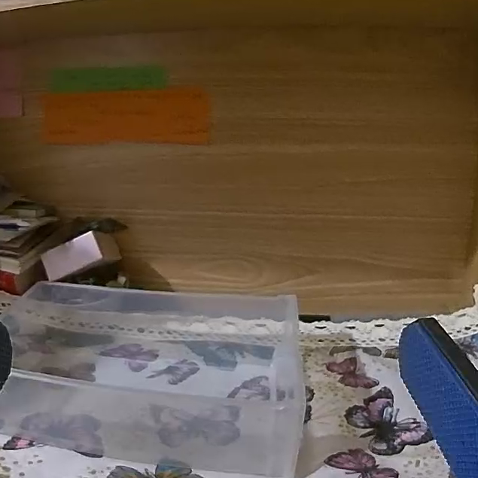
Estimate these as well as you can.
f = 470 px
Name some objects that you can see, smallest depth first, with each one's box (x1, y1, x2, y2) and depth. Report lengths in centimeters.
small white box: [41, 231, 121, 282]; 49.9 cm
orange sticky note: [43, 87, 210, 145]; 52.5 cm

